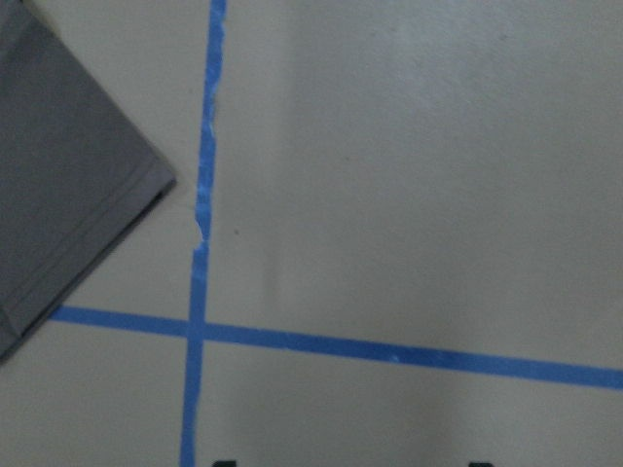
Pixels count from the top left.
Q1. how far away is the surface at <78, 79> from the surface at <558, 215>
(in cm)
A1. 29.4 cm

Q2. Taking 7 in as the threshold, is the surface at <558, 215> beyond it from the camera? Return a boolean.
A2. true

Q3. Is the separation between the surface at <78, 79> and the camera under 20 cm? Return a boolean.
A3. false

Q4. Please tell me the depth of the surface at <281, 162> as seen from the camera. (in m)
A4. 0.259 m

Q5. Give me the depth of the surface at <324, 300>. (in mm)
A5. 255 mm

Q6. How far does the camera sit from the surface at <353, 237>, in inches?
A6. 9.9 in

